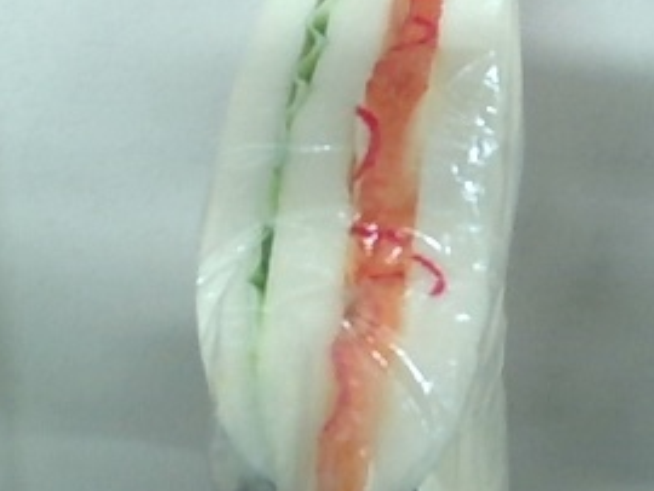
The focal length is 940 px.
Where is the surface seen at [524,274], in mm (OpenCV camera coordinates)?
(56, 8, 261)

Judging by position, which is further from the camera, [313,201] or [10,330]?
[10,330]

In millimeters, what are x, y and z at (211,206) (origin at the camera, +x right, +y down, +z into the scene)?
(-19, -7, 159)

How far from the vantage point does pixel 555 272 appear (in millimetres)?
260

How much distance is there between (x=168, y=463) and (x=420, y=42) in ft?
0.59

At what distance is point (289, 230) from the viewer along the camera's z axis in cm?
15.2

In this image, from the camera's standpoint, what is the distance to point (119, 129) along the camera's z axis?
260mm

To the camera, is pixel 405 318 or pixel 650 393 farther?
pixel 650 393

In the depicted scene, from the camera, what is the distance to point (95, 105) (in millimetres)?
258

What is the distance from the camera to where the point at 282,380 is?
144 mm

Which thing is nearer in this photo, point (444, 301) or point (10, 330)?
point (444, 301)

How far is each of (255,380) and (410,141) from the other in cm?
4.5

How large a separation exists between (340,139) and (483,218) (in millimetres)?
27

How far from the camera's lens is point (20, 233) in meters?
0.28

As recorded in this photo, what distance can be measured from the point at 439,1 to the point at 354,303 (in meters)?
0.06

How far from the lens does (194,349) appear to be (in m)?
0.28

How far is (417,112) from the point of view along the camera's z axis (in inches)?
6.11
